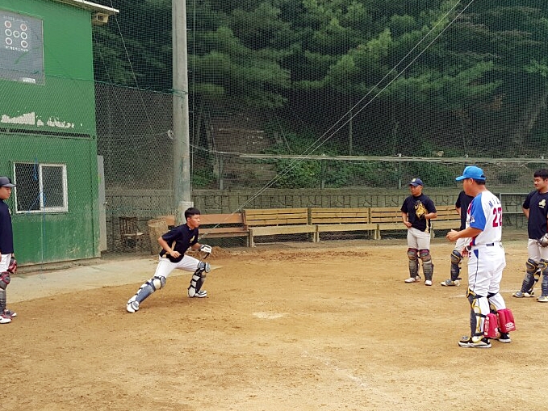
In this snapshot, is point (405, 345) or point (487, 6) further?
point (487, 6)

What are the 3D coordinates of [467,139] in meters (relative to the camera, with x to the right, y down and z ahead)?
(7.96, -2.72, 22.87)

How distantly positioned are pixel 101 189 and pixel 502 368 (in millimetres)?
10232

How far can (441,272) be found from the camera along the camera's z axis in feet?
35.4

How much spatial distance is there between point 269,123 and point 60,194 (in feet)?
34.1

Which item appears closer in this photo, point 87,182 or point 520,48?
point 87,182

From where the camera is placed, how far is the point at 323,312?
7.17m

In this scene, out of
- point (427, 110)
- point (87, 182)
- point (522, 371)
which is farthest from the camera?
point (427, 110)

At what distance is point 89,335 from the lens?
240 inches

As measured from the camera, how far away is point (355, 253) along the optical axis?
14089 millimetres

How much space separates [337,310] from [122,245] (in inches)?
306

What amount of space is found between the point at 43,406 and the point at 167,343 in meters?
1.78

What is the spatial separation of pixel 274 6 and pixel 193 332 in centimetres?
1521

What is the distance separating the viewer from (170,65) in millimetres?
17968

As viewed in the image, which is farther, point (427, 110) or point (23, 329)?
point (427, 110)

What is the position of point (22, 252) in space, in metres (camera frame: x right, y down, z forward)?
(-4.93, 0.92, 10.85)

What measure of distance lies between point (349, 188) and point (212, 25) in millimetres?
6936

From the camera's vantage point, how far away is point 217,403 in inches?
159

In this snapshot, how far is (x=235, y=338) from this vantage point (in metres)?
5.87

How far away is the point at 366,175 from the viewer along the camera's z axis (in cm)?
2016

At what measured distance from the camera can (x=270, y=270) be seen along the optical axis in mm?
11023

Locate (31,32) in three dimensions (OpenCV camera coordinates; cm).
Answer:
(-486, -346, 1110)

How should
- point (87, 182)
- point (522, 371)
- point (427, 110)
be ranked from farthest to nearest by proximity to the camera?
point (427, 110) → point (87, 182) → point (522, 371)
